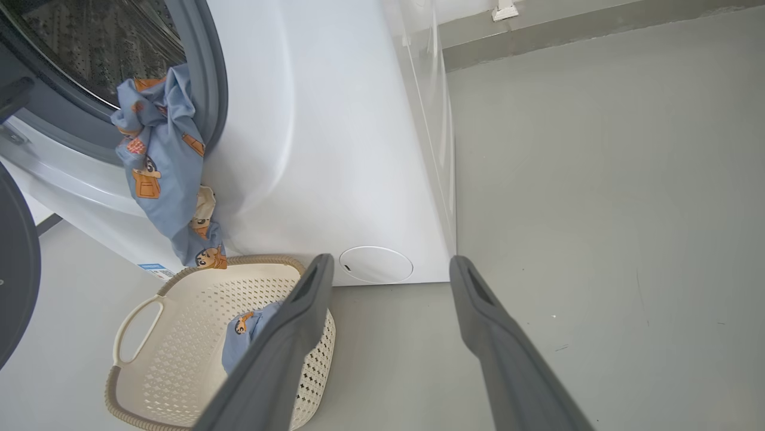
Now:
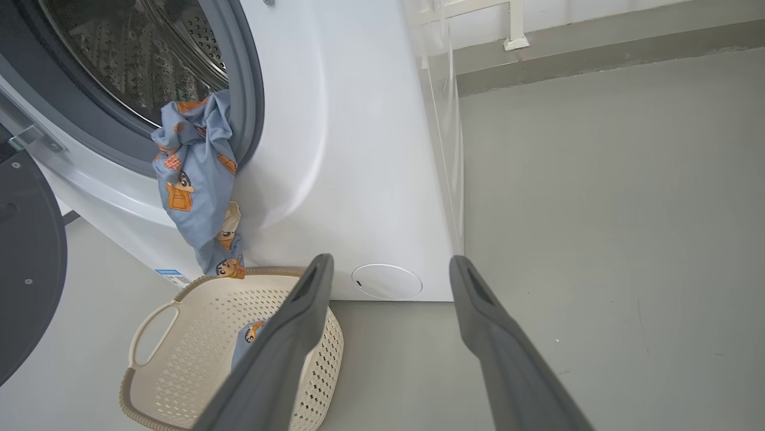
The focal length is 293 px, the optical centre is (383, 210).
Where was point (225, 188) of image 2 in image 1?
[193, 171]
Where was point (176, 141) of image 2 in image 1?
[136, 122]
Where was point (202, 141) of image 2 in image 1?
[165, 121]
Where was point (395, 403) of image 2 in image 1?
[390, 388]
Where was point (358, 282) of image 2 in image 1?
[347, 267]
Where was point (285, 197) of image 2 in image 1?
[261, 180]
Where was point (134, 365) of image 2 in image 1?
[119, 363]
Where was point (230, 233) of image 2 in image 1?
[205, 221]
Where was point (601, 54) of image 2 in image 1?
[593, 19]
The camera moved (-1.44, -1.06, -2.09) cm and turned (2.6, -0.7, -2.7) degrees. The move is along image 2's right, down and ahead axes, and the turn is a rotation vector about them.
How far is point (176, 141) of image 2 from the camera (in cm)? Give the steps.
Match in image 1: (136, 122)
Lens distortion: too large to triangulate
Estimated depth: about 29.5 cm
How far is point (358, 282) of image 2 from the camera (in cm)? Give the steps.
Match in image 1: (347, 267)
Lens distortion: small
Corrected for the turn = (347, 267) rotated by (-2.6, 0.7, 2.7) degrees = (347, 279)
Disparity in x = 347 - 358 = -11 px
Pixels from centre = 347 - 383 = -36 px
Depth = (focal length * move right - pixels from centre * move ahead) / disparity = (293 * (-1.44) - (-36) * (-2.09)) / (-11) = (-421.92 - 75.24) / (-11) = -497.16 / (-11) = 45.2 cm
